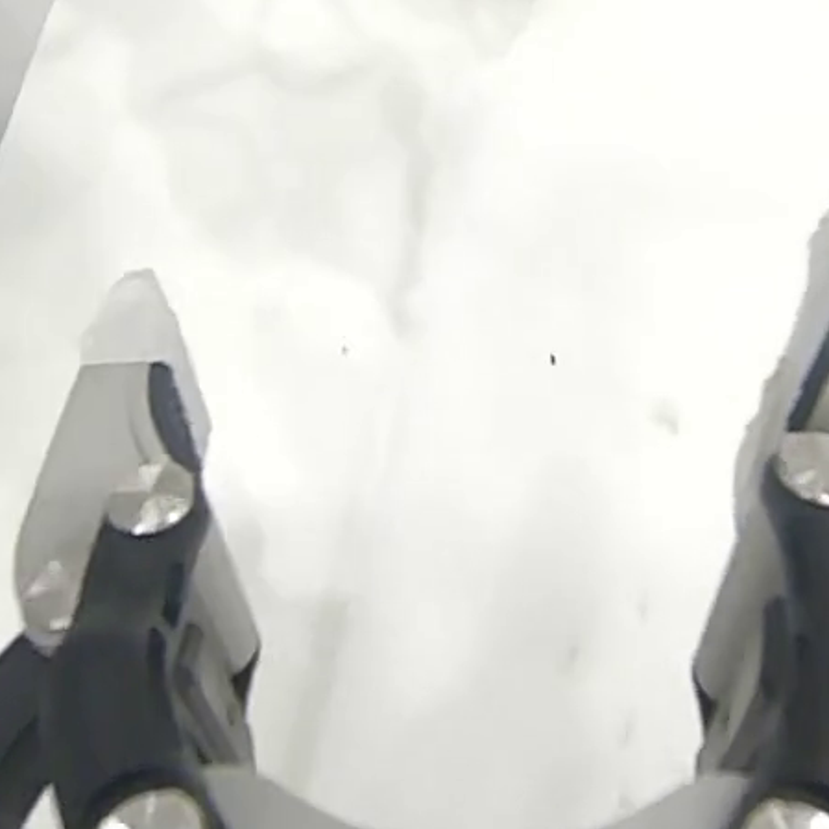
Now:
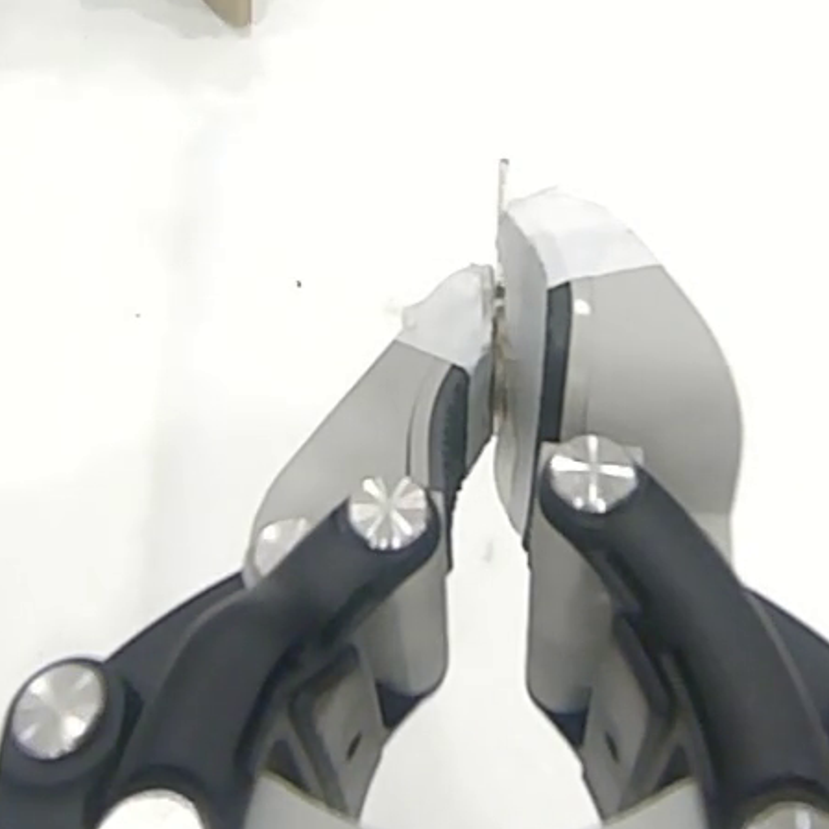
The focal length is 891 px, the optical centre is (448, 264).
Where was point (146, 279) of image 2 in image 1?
[382, 292]
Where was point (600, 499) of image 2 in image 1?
moved
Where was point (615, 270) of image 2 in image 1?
moved
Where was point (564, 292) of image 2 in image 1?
moved
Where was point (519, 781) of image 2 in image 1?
out of view
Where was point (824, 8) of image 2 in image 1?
out of view
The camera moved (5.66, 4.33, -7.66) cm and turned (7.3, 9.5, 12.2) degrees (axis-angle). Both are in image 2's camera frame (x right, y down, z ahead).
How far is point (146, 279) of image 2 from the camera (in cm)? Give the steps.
Same point in image 1: (382, 292)
Lens distortion: small
Without the rotation = (382, 292) rotated by (-7.3, -9.5, -12.2) degrees = (249, 438)
Shift in y = 438 - 279 = 159 px
Pixels from centre = 438 - 264 = 174 px
Depth = (focal length * move down - pixels from centre * move ahead) / shift = (891 * 4.33 - 174 * (-7.66)) / 159 = (3858.03 - (-1332.84)) / 159 = 5190.87 / 159 = 32.6 cm
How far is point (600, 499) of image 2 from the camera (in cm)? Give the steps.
Same point in image 1: it moved, so can't triangulate
Depth by eye: about 7.9 cm
